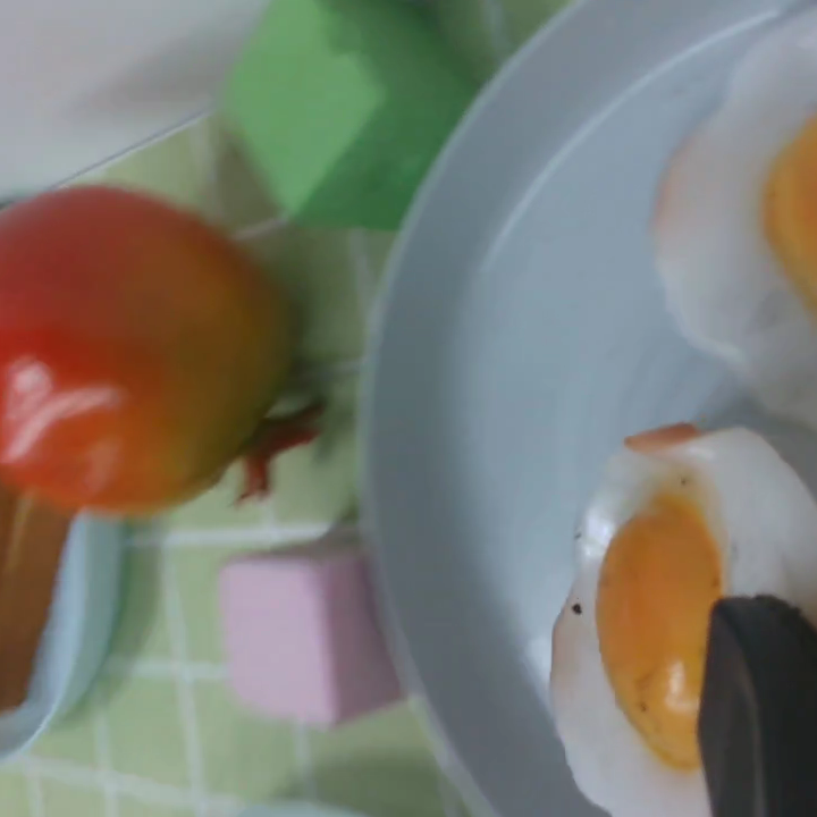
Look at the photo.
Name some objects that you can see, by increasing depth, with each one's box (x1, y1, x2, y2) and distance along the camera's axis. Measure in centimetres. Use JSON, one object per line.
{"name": "green block", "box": [221, 0, 477, 230], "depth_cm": 20.1}
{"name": "pink cube", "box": [219, 530, 403, 726], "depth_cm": 22.7}

